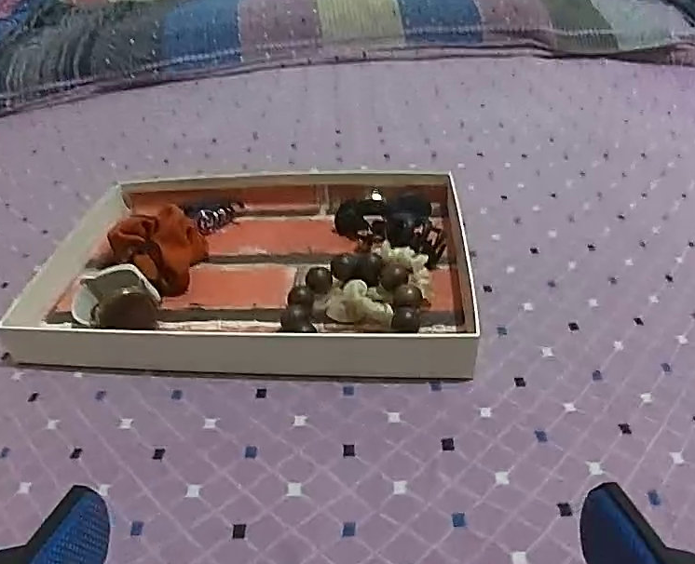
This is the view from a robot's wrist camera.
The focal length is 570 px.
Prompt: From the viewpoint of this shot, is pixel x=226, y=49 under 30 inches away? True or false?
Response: false

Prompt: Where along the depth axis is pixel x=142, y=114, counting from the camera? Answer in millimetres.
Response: 919 millimetres

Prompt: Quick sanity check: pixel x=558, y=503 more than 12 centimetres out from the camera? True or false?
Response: true

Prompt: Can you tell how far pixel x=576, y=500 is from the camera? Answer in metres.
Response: 0.261 metres

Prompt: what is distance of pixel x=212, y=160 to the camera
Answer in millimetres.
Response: 673 millimetres

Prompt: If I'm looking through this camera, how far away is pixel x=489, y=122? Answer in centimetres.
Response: 73.8 centimetres

